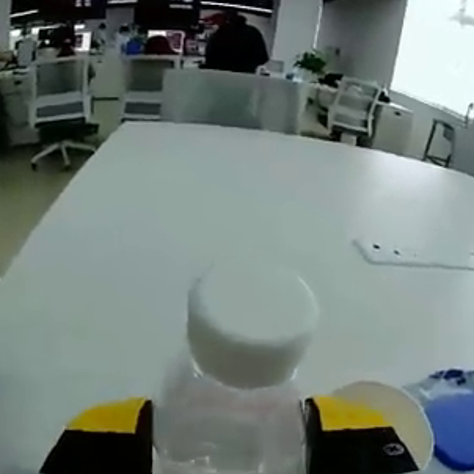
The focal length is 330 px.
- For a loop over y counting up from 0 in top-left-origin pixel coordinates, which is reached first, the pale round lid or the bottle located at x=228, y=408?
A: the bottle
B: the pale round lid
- B
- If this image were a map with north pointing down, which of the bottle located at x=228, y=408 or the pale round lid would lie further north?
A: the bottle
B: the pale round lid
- A
